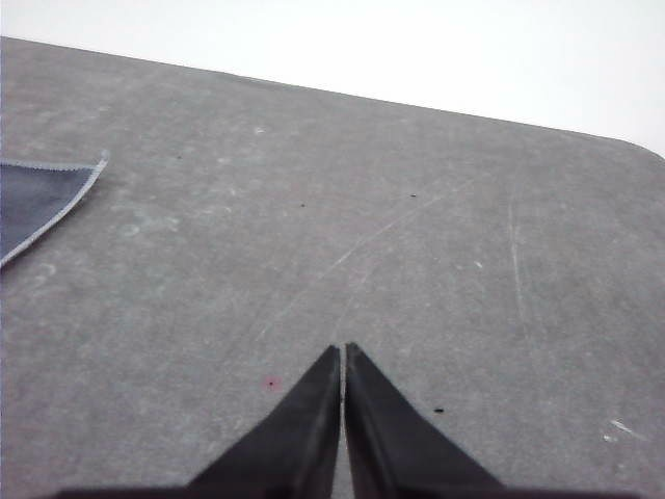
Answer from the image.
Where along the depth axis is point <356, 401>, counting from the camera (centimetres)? 9.3 cm
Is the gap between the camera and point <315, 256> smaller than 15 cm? no
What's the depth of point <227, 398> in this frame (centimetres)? 23.8 cm
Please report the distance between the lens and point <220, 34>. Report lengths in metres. 0.659 m
